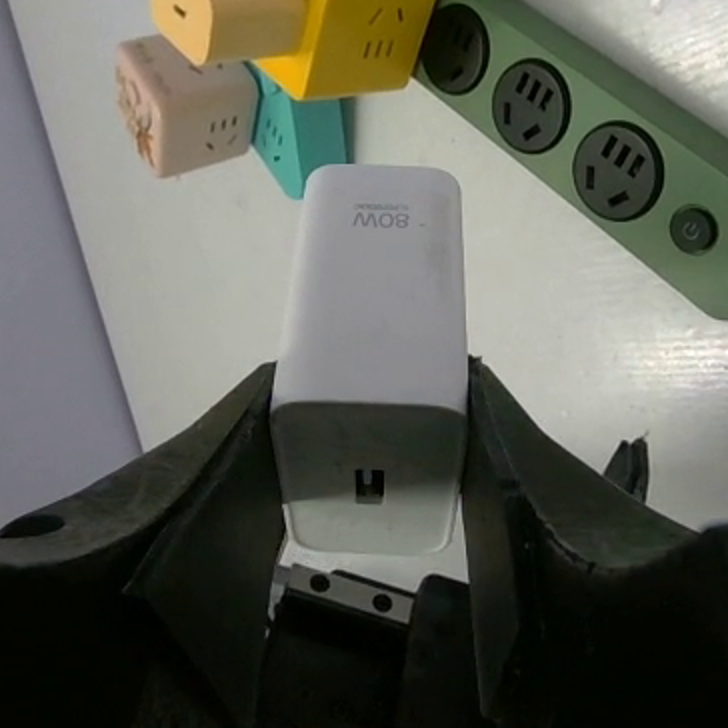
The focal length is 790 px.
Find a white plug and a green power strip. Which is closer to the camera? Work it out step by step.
White plug: at (371, 373), depth ≈ 12.3 cm
Green power strip: at (695, 207), depth ≈ 27.0 cm
Compare the depths: 12.3 < 27.0
Closer: white plug
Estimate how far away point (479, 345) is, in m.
0.399
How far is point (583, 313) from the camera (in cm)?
34.9
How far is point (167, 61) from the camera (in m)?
0.399
